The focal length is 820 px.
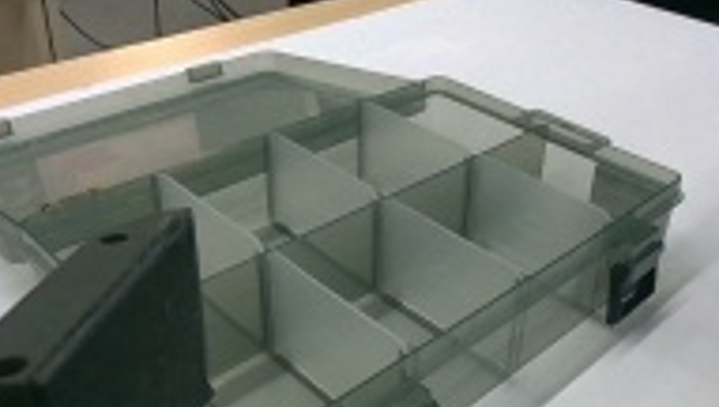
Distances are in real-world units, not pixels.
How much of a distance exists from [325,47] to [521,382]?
1.098ft

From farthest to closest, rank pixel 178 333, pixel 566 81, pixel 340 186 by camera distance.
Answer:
pixel 566 81 → pixel 340 186 → pixel 178 333

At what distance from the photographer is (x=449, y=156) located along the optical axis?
1.052ft

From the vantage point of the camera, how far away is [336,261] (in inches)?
11.08

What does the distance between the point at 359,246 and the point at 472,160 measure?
0.057 m

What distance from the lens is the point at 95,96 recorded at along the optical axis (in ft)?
1.411

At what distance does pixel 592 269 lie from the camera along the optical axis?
0.267m

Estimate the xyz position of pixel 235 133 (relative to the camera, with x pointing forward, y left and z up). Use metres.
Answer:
(0.411, 0.060, 0.034)

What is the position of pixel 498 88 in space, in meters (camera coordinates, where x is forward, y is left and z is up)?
(0.486, -0.085, 0.069)

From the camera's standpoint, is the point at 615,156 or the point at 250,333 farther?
the point at 615,156

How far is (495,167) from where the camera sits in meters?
0.302

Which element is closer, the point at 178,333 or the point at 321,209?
the point at 178,333

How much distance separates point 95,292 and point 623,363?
238 millimetres

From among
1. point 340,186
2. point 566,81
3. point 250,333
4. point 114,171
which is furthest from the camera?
point 566,81

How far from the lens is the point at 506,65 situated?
52.1 centimetres

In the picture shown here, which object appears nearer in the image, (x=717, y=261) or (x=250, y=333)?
(x=250, y=333)

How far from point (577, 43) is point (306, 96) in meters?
0.227

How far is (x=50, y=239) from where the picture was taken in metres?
0.281

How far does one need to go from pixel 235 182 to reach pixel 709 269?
19.2cm

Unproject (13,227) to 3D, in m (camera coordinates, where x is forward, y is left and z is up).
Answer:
(0.276, 0.110, -0.008)

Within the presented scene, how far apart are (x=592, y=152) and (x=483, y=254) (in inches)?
3.38

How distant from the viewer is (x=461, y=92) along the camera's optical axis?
365 mm

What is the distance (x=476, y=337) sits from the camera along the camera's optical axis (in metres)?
0.229
